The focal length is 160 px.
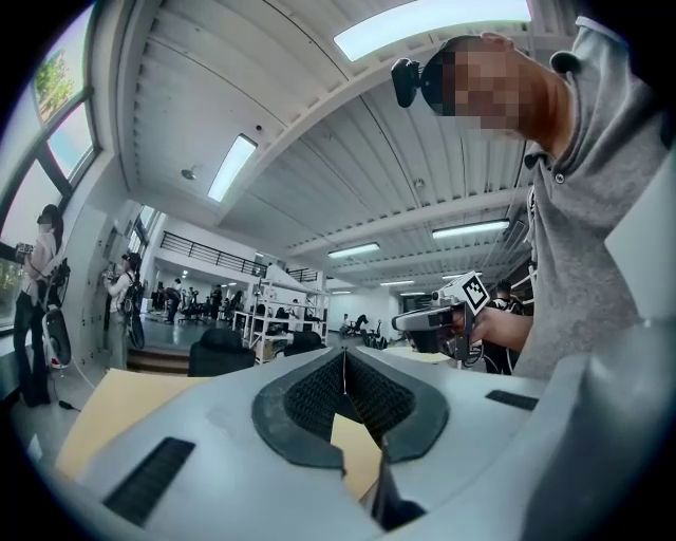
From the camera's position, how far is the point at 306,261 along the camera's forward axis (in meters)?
4.322

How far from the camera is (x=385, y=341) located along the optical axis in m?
2.921

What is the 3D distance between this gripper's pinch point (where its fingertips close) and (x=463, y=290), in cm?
25.1

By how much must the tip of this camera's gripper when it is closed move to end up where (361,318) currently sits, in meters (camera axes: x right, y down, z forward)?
(0.615, 1.498, 4.764)

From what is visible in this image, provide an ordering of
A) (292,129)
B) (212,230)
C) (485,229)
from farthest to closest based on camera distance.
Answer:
1. (212,230)
2. (485,229)
3. (292,129)

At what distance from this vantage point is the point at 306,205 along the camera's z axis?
2.439m

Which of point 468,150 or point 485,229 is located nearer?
point 468,150

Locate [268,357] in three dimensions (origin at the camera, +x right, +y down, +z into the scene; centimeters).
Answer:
(-150.5, 182.2, 287.6)

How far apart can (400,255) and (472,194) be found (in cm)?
239.9

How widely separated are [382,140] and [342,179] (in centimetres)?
70.5

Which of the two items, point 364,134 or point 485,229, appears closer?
point 364,134

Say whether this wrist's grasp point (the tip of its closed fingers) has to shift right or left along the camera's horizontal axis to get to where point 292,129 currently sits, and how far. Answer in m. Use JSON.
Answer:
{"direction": "left", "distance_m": 0.440}

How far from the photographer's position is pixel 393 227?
2.581m

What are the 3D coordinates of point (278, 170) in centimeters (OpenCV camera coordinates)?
(-81.0, -125.9, 176.5)

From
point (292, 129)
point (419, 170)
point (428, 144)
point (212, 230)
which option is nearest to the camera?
point (292, 129)

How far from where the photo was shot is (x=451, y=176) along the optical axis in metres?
1.615

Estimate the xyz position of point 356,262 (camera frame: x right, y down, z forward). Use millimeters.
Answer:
(416, -195, 4538)

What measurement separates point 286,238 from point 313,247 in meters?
0.668

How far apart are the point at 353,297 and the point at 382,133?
180.51 inches

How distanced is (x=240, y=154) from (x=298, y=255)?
3.092m

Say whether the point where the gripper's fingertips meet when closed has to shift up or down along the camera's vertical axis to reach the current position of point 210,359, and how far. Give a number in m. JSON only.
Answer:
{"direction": "down", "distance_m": 0.608}

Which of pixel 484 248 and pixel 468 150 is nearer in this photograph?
pixel 468 150

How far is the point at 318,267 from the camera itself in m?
4.412

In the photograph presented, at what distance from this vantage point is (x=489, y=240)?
9.277 feet

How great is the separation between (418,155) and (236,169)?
195.0 centimetres

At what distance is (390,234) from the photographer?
309.4 cm

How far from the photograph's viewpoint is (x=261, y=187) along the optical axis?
2044 millimetres
